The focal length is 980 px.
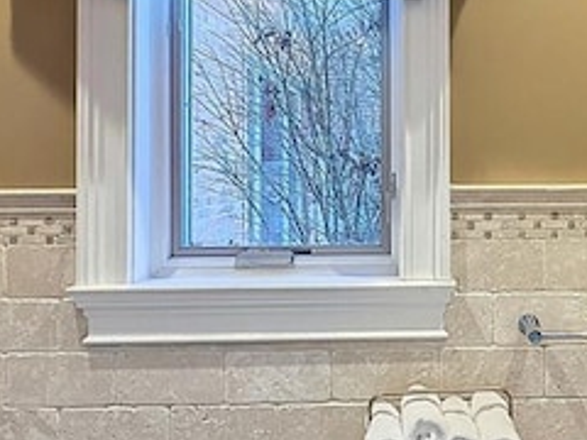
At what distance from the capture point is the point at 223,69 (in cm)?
211

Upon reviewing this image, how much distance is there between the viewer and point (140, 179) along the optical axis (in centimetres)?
203

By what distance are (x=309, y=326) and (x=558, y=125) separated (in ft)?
2.06

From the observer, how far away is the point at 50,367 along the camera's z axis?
1960 mm

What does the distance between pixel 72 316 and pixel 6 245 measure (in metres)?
0.18

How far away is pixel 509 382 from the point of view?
187 cm

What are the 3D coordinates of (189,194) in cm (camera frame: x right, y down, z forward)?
(-21, -5, 211)

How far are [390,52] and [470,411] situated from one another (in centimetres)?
77

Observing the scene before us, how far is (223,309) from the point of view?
192 centimetres

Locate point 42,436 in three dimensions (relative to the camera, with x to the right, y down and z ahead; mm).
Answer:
(-474, 418, 1959)

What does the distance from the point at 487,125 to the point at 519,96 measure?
85mm

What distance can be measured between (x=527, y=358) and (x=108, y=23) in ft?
3.37

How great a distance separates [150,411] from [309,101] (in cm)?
71

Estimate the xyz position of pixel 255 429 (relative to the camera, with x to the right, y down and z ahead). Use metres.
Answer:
(-0.07, 0.41, 1.92)

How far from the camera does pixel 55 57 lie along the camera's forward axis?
1.97 meters

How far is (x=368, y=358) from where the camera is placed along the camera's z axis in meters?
1.90

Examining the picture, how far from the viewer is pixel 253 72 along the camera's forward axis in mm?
2111

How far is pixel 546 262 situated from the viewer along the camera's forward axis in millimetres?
1865
